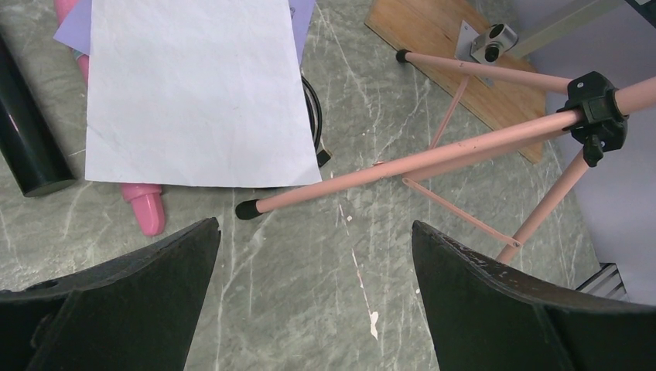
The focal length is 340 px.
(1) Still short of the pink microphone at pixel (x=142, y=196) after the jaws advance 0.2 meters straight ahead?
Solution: nope
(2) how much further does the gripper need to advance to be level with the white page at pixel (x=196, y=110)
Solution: approx. 0.177 meters
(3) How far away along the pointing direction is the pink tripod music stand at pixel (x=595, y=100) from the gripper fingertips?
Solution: approx. 0.119 meters
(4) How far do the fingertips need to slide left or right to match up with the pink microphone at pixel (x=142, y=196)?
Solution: left: 0.158 meters
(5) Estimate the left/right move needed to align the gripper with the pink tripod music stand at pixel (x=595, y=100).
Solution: right: 0.197 meters
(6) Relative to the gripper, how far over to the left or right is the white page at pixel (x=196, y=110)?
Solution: left: 0.120 meters
